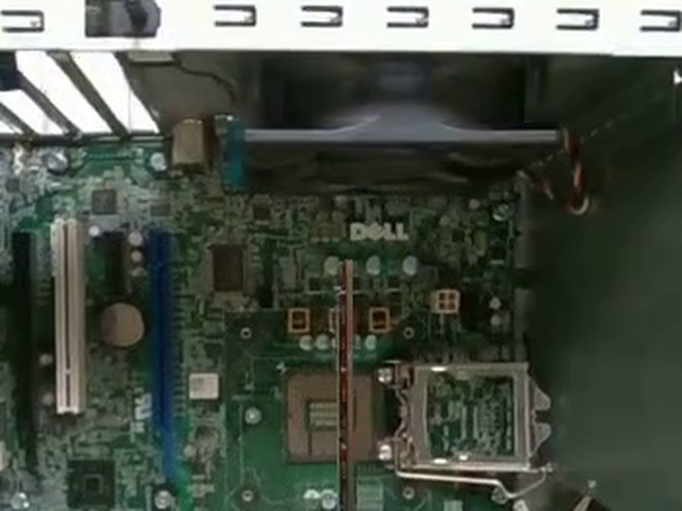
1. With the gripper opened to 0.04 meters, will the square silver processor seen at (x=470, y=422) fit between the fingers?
No.
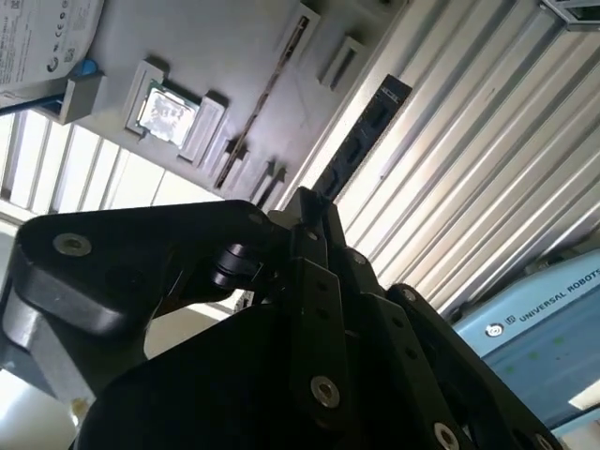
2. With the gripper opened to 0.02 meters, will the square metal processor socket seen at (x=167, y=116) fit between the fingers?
No.
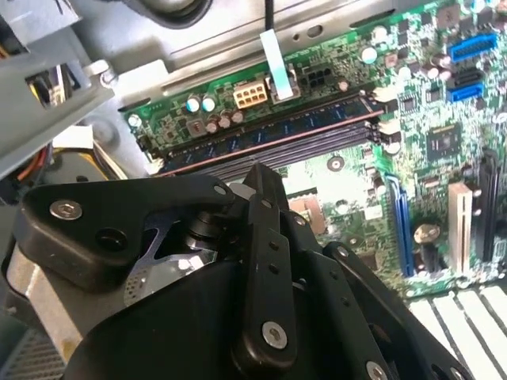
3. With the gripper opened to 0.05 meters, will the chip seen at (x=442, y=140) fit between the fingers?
Yes.
